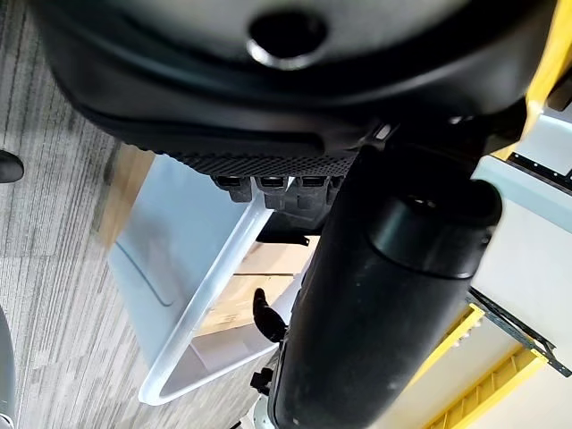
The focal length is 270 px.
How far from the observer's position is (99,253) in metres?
0.758

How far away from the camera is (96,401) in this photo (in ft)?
3.913

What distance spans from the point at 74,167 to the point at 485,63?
757 mm

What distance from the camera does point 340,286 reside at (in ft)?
0.210

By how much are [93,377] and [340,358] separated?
1.402 m

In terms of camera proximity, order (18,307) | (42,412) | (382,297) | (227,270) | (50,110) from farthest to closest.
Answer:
1. (42,412)
2. (18,307)
3. (50,110)
4. (227,270)
5. (382,297)

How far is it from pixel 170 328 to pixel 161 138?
0.429 m

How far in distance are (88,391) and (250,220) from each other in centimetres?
128.0

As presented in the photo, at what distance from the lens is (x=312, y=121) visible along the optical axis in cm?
5.3

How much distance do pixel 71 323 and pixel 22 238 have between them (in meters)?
0.372

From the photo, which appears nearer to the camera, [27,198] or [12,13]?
[12,13]

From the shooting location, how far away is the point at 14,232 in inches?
22.81

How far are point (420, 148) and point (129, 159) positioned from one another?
2.327 feet

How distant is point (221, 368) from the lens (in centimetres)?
55.0

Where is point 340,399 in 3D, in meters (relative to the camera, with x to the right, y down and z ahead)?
(0.013, 0.048, 0.078)

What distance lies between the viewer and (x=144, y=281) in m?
0.497

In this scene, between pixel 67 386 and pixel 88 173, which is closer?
pixel 88 173

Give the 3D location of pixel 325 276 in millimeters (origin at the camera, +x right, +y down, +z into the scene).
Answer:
(7, 12, 66)

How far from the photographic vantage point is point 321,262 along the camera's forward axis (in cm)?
6.8

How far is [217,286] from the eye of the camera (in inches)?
15.11

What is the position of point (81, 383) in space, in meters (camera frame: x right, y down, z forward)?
(-0.824, 0.591, 1.042)

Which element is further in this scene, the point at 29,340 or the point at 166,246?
the point at 29,340

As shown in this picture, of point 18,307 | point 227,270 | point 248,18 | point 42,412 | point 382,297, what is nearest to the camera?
point 248,18
